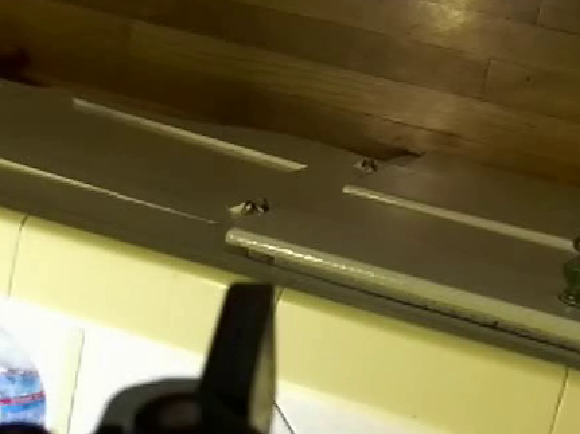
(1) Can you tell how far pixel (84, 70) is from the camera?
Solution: 61.1 in
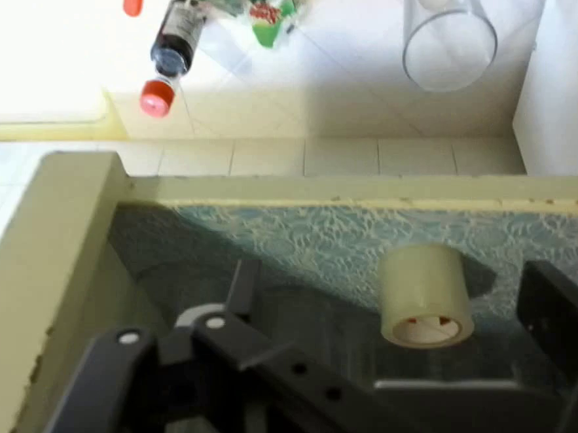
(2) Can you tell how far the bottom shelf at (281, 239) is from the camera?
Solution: 12.4 in
